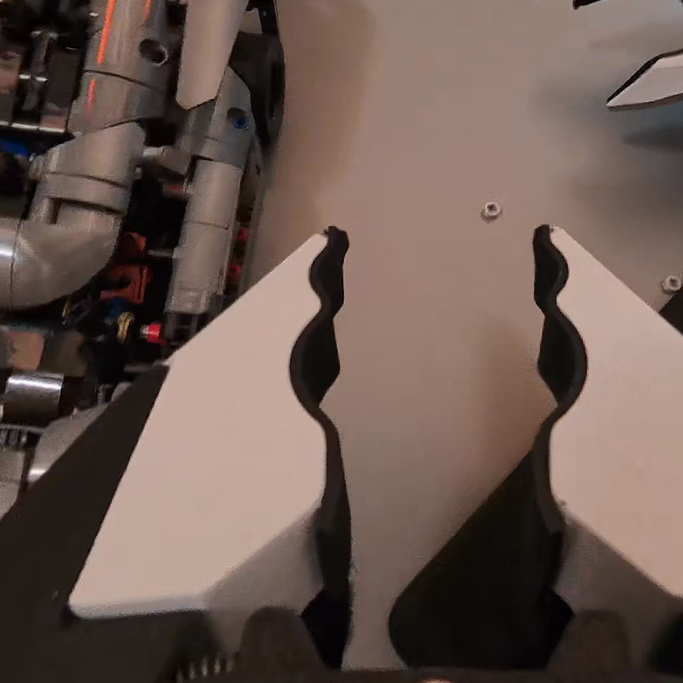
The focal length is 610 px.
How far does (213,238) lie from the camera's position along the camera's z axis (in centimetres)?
21.8

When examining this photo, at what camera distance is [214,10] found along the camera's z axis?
210 mm

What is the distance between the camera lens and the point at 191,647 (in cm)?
6.7

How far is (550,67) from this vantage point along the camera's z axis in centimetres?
29.1

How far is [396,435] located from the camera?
0.248 m
